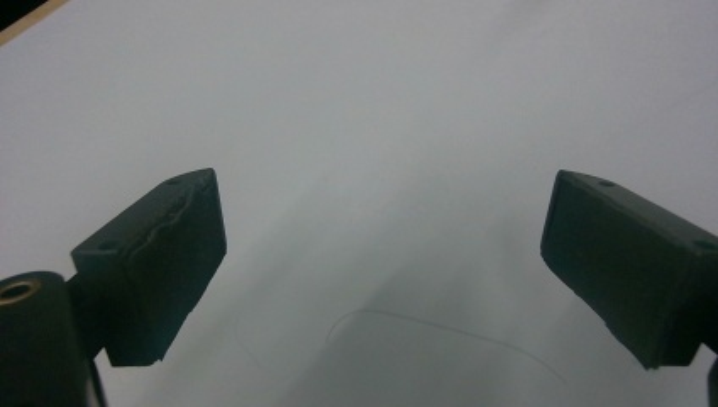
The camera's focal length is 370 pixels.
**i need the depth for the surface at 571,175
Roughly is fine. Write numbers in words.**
eighty-five millimetres

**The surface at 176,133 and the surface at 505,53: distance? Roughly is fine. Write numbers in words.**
one hundred seventy-seven millimetres

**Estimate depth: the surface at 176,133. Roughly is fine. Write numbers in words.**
two hundred three millimetres

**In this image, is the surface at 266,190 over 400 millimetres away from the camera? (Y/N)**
N

